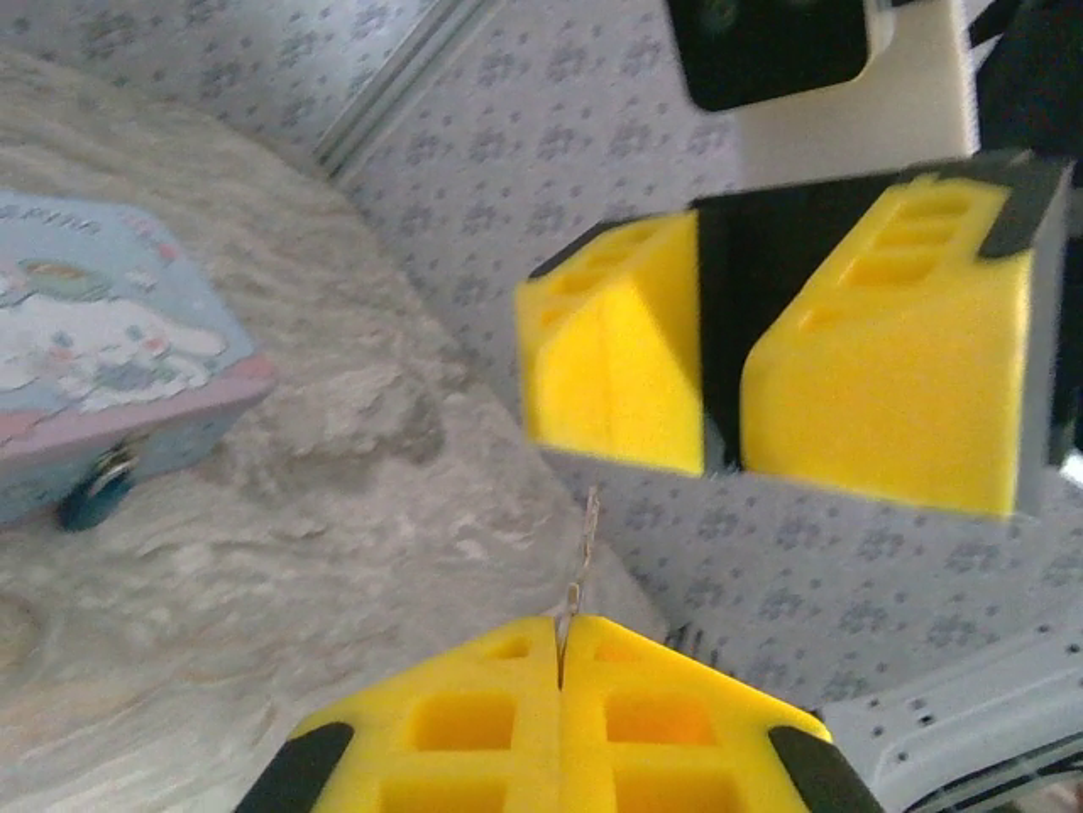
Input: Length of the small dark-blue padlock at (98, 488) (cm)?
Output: ~4.7 cm.
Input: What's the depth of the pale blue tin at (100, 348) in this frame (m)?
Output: ~0.288 m.
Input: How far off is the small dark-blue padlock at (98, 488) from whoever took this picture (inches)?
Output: ~11.5 in.
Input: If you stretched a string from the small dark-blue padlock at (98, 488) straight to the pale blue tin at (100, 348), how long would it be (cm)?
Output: ~6.2 cm.
